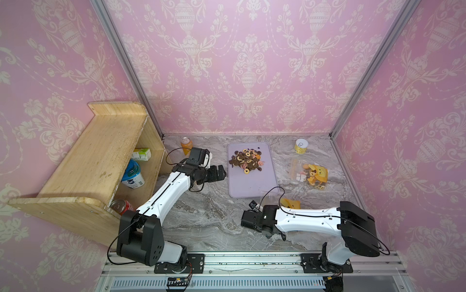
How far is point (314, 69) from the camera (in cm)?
91.7
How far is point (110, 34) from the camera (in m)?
0.768
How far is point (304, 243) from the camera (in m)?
0.802
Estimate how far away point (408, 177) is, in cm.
73.1
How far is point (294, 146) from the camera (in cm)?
114.1
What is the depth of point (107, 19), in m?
0.732
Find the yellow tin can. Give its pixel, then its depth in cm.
(301, 145), 109.9 cm
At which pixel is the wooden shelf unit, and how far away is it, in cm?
(119, 154), 58.3 cm
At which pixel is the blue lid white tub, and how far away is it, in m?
(132, 178), 0.683 m
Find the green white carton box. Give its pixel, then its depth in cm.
(143, 154), 79.1 cm
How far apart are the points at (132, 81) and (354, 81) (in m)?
1.168
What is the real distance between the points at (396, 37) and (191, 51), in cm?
90.0
